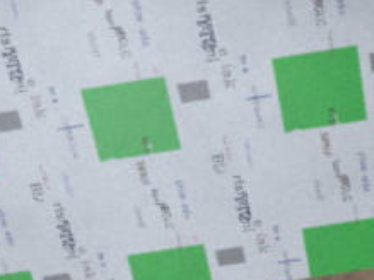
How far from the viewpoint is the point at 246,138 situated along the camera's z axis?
26.3cm

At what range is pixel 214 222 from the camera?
0.277m

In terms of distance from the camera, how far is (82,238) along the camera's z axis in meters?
0.286

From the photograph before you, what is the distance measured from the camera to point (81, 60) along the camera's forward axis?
258mm

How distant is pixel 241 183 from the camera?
27.0cm
